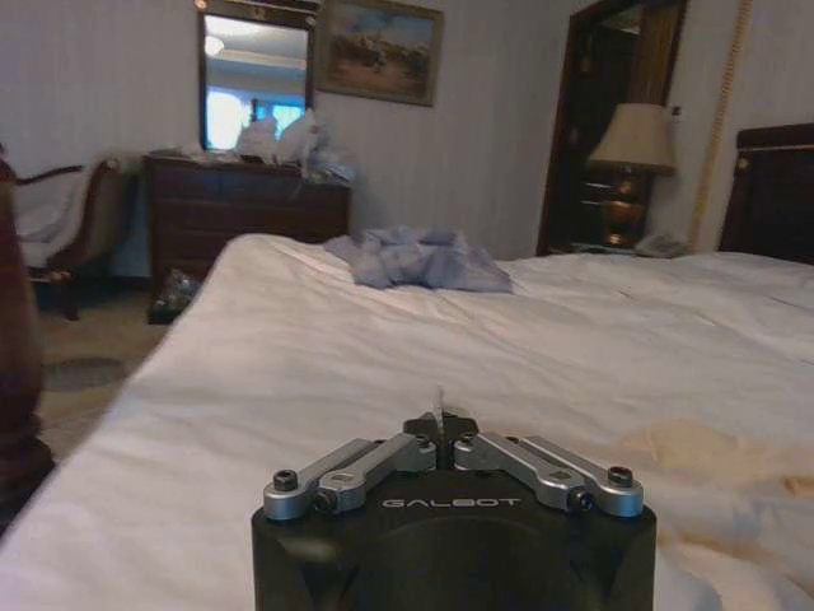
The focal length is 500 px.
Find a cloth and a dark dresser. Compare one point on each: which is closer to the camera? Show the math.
Cloth: pixel (400, 255), depth ≈ 116.2 cm
Dark dresser: pixel (205, 206), depth ≈ 290.3 cm
Depths: 116.2 < 290.3
Answer: cloth
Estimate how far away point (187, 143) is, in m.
3.243
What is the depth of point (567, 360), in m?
0.767
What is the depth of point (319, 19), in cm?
323.6
